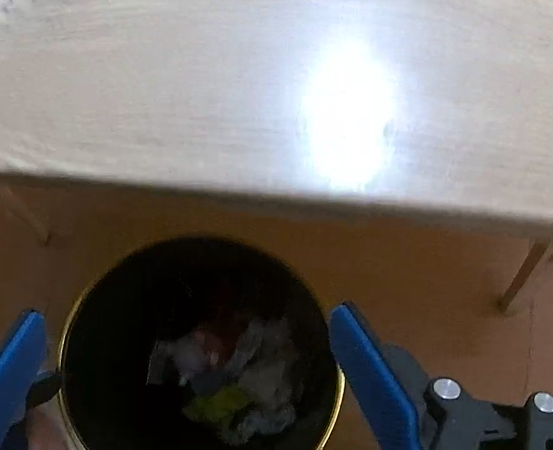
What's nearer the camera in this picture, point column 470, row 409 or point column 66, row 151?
point column 470, row 409

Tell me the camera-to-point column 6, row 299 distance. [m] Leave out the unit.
0.597

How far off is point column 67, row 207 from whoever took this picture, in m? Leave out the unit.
0.663

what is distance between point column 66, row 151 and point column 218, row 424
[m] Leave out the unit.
0.407

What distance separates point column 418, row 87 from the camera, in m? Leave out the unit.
0.144

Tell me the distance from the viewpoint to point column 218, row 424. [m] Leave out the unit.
0.441

